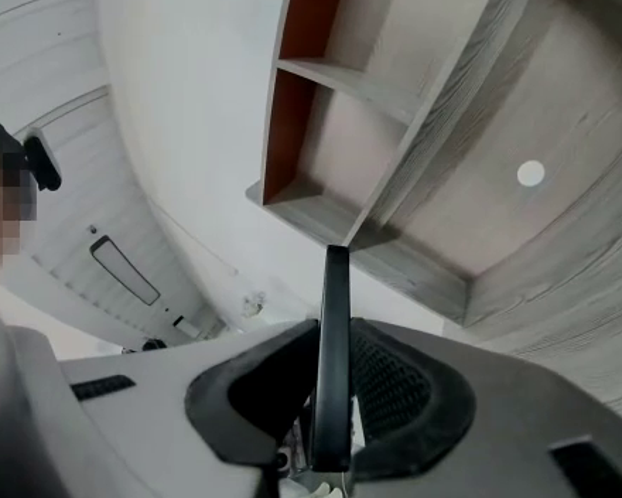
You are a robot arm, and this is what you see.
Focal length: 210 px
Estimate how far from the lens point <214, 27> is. 28.8 cm
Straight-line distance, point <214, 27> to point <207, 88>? 15.3 cm
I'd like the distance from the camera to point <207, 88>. 41.8 cm
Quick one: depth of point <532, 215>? 23.8 cm
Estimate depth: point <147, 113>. 68.5 cm
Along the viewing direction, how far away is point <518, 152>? 19.7 cm
